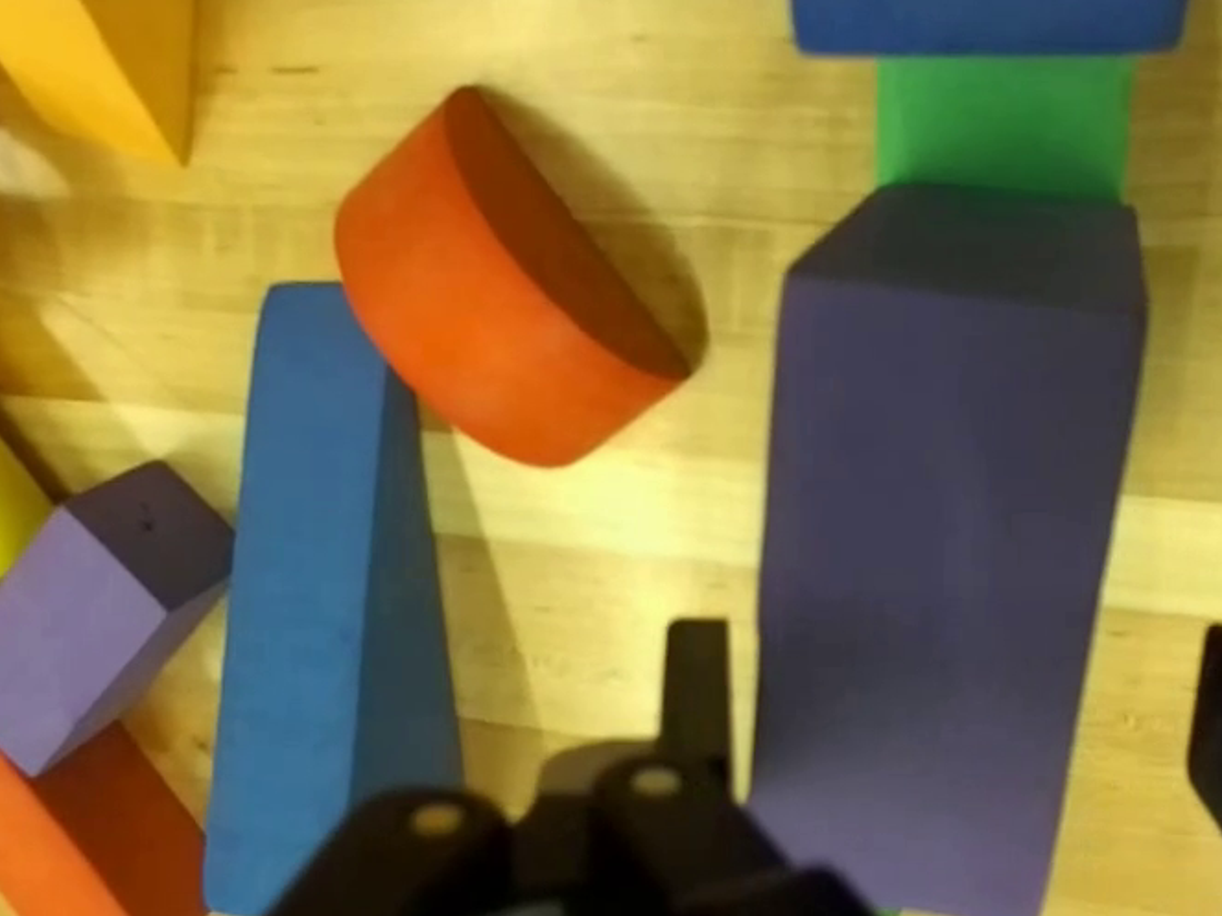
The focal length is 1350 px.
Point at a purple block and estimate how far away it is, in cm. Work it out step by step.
Location: (946, 526)
Edge pixels: (768, 528), (1102, 568)
Span in the image = √((1102 - 768)² + (568 - 528)²) = 336 px
Actual span ≈ 3.5 cm
Distance from the camera = focal length × actual span / span in the image = 1350 × 3.5 / 336 = 14.1 cm
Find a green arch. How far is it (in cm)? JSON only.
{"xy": [1003, 122], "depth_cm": 19.6}
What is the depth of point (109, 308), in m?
0.339
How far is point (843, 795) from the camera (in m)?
0.156
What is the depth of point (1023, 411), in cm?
13.4
